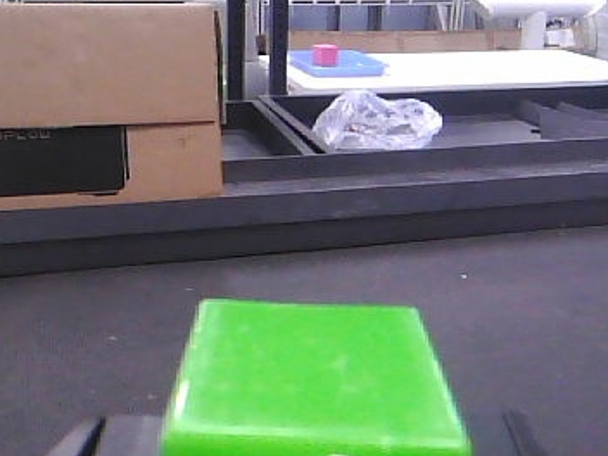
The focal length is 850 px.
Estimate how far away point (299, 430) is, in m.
0.087
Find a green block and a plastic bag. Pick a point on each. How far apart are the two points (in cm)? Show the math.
Green block: at (316, 453), depth ≈ 8.6 cm
Plastic bag: at (360, 121), depth ≈ 168.9 cm
Offset in the image plane ≈ 27.2 cm
Depth offset = 168.9 - 8.6 = 160.3 cm
Total distance = √(offset in the image plane² + depth offset²) = √(27.2² + 160.3²) = 162.6 cm
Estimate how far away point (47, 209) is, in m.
0.880
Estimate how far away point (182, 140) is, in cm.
93.0
